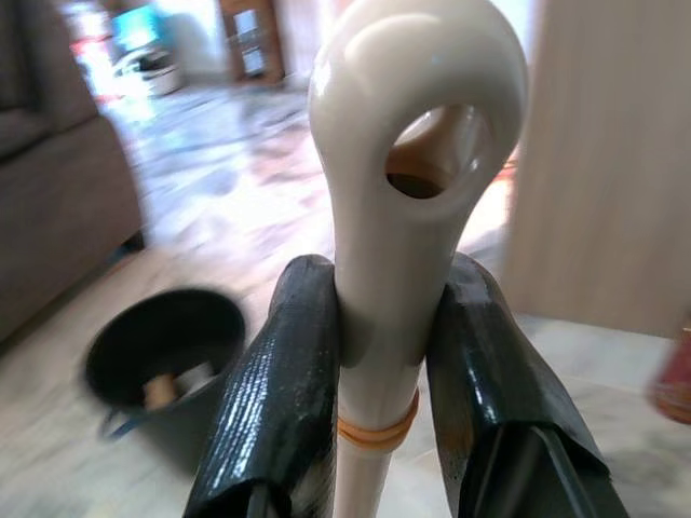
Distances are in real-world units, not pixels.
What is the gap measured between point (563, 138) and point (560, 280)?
0.304 meters

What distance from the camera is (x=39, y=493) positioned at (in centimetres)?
83.4

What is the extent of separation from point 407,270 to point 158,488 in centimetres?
93.2

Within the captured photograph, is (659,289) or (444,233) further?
(659,289)

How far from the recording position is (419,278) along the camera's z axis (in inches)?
2.90

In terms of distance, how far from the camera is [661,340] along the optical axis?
3.076 feet

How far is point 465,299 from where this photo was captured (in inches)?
3.10

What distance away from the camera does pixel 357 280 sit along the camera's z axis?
0.075 metres

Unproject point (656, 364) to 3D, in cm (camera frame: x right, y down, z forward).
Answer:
(63.4, 21.9, 90.0)

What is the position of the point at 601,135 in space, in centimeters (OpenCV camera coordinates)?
(45.6, -22.1, 78.8)

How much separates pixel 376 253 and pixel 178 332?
2.970 ft

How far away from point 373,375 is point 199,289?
0.786 m

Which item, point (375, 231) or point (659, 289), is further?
point (659, 289)

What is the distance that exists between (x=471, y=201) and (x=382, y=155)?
1.6 centimetres

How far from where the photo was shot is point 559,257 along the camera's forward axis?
0.910 metres

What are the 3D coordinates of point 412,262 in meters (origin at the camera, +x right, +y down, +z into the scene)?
(0.010, 0.001, 0.071)

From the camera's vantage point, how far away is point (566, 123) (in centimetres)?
79.5

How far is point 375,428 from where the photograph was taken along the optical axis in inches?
4.31

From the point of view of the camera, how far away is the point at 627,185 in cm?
80.3

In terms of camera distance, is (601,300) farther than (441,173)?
Yes

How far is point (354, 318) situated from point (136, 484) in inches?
37.18
